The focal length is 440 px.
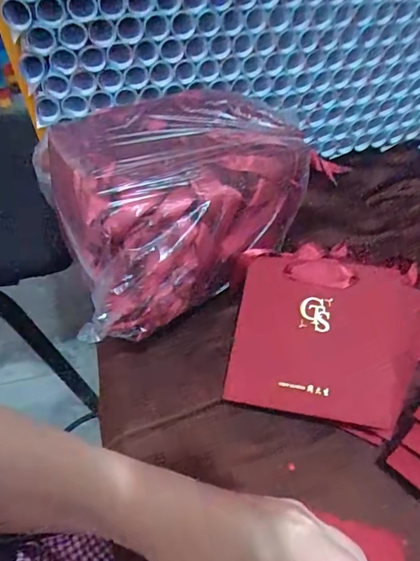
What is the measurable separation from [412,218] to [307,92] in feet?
0.716

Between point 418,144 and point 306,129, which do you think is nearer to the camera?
point 306,129

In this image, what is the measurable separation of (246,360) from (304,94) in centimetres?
35.5

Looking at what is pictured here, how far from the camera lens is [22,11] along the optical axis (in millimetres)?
481

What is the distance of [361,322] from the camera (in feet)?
1.719

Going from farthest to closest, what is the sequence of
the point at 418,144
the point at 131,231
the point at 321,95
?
the point at 418,144 → the point at 321,95 → the point at 131,231

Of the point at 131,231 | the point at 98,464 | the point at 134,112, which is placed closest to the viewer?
the point at 98,464

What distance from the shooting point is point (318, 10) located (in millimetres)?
510

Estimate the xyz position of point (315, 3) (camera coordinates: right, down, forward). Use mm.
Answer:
(121, -319, 503)

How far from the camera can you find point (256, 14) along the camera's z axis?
1.625 feet

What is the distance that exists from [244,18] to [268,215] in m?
0.236

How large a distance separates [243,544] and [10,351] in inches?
41.29

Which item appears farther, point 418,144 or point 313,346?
point 418,144

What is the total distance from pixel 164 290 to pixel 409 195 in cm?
40.8

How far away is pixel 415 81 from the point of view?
621 mm

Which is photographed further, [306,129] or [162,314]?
[306,129]

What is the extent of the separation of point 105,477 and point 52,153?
36.3 centimetres

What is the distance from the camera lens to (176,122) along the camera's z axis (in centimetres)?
45.1

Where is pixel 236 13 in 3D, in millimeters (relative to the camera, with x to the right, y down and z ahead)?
(29, -298, 488)

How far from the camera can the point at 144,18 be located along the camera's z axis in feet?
1.508

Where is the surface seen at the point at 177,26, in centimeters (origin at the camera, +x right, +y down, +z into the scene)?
(-3.6, -28.6, 49.3)

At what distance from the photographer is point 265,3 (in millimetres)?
489

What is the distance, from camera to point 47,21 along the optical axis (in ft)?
1.477
